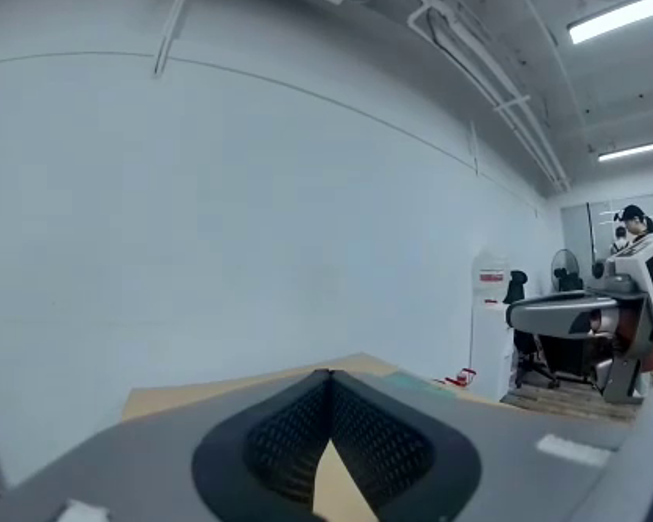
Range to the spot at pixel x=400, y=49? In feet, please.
5.3 feet
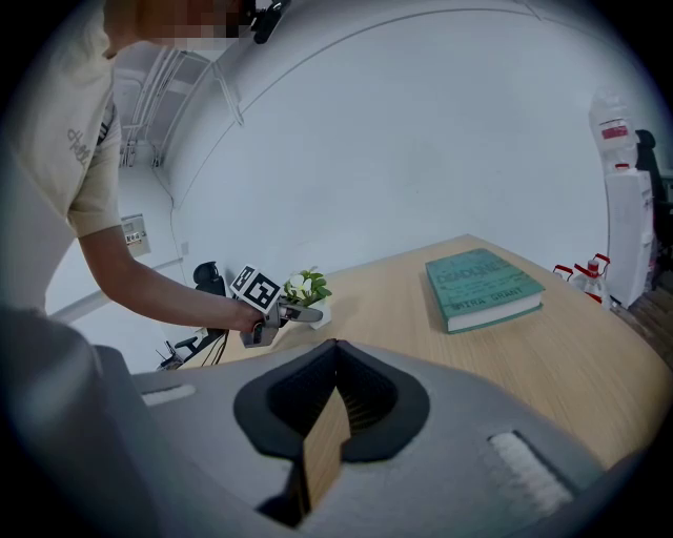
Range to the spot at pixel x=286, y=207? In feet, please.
3.0 feet
